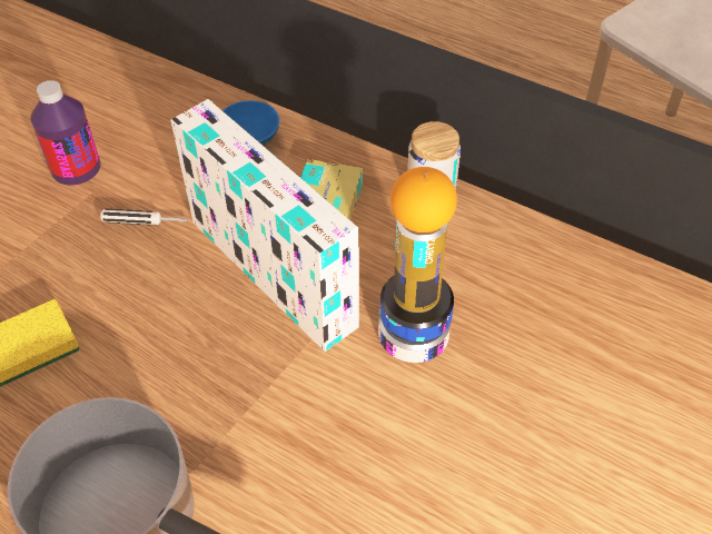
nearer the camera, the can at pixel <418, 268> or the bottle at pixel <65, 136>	can
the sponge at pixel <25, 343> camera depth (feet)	3.5
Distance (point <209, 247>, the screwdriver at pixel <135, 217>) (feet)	0.4
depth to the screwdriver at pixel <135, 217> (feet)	4.0
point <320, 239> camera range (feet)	3.2
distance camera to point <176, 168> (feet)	4.2
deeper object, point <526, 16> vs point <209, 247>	point <526, 16>
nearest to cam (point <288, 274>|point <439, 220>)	point <439, 220>
